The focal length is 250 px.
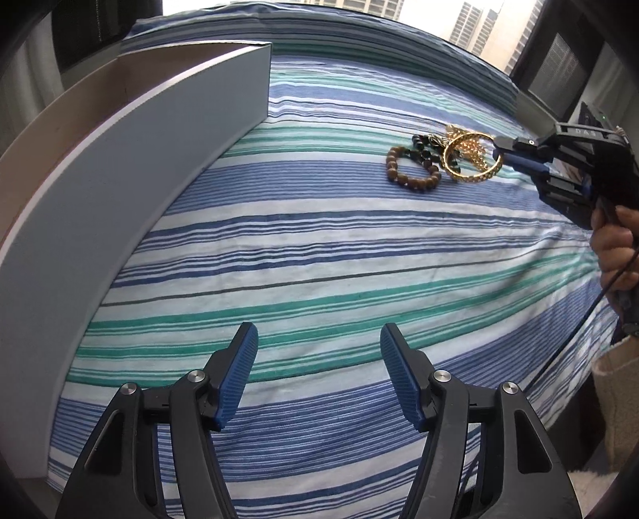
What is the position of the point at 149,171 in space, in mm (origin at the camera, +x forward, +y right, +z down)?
(140, -122, -68)

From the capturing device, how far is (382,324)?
0.164 m

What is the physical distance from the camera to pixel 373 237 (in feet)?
0.645

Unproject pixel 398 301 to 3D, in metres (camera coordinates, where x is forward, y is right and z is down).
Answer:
(0.173, 0.059, 0.027)

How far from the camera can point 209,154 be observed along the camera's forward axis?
0.653 feet

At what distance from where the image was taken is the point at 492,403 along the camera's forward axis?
6.0cm

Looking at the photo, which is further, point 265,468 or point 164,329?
point 164,329

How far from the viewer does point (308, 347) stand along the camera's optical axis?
150mm

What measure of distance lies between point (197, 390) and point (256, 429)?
0.078 metres

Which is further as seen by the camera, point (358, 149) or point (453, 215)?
point (358, 149)

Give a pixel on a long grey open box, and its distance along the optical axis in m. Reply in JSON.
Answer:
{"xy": [132, 167], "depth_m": 0.122}

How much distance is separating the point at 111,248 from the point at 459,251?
29.3cm

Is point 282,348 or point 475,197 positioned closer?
point 282,348

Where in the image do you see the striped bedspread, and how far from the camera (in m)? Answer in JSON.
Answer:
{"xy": [319, 247], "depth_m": 0.184}

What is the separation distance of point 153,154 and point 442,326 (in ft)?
0.823

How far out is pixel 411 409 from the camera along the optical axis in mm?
69

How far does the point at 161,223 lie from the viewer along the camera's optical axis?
17.4 centimetres

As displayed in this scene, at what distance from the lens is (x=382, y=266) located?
0.610 feet

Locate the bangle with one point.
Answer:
(473, 159)

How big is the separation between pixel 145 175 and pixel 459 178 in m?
0.330
